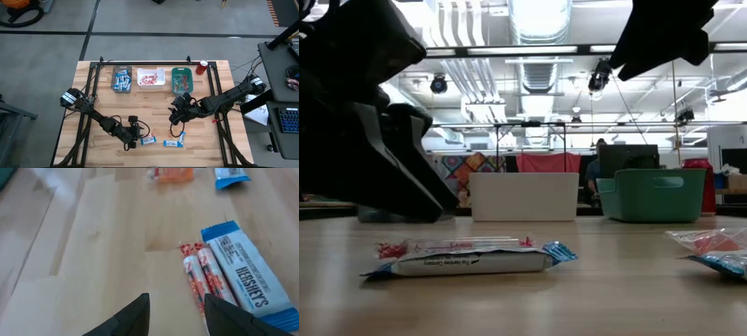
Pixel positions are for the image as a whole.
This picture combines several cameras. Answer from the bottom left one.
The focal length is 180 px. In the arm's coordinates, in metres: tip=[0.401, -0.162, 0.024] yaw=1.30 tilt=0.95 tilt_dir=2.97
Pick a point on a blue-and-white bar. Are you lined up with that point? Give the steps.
Blue-and-white bar: pixel (253, 281)
Where the gripper would land if lowered straight down: (180, 315)
Gap right in the picture ≈ 0.053 m
Gap up in the picture ≈ 0.018 m
Picture right, in the arm's axes = (cos(yaw), sin(yaw)) = (cos(1.30), sin(1.30)) = (0.267, 0.964)
Picture up, in the arm's axes = (-sin(yaw), cos(yaw)) = (-0.964, 0.267)
Move = gap right × picture right + gap up × picture up = 0.053 × (0.267, 0.964) + 0.018 × (-0.964, 0.267) = (-0.003, 0.056) m
Goal = tip + move = (0.401, -0.162) + (-0.003, 0.056) = (0.398, -0.106) m
Distance to move = √((-0.003)² + 0.056²) = 0.056 m
Lined up (within 0.02 m)? 0.056 ≥ 0.02, so no
